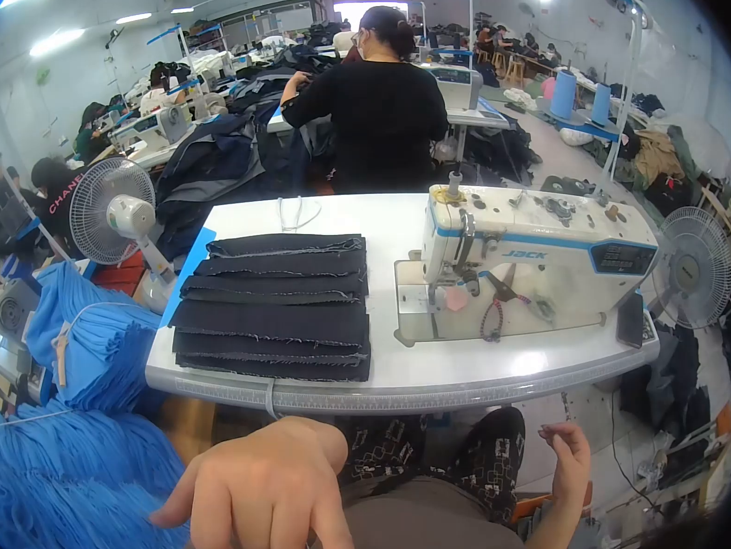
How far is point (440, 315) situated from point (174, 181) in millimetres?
1006

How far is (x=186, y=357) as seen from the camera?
0.412 m

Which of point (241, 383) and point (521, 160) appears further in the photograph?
point (521, 160)

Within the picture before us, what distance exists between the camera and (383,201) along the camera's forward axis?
0.718 m

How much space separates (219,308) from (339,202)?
1.336 ft

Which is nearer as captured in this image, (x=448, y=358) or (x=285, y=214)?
(x=448, y=358)

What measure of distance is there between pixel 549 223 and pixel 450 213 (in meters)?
0.149

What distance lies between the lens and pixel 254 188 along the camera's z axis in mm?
1046

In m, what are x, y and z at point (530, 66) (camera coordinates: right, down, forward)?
(2.673, -3.259, 3.051)

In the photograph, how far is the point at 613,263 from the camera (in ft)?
1.165

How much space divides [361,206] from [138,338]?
2.032 feet

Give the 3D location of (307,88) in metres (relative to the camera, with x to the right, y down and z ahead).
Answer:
(-0.183, -0.620, 0.795)

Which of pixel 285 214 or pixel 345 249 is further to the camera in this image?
pixel 285 214

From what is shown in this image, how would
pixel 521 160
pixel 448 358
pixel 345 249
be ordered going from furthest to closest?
pixel 521 160
pixel 345 249
pixel 448 358

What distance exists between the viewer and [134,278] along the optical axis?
3.035 ft

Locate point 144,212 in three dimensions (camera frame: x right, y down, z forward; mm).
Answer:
(-592, -170, 589)

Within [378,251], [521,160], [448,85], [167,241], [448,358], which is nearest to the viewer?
[448,358]

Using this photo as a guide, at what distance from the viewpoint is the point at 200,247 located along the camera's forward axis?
0.625m

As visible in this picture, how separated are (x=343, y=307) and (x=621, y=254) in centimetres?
49.6

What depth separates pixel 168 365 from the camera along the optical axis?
0.420 meters

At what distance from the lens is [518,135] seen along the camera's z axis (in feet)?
6.400

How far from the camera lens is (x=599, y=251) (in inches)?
13.49

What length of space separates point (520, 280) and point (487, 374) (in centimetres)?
22.3
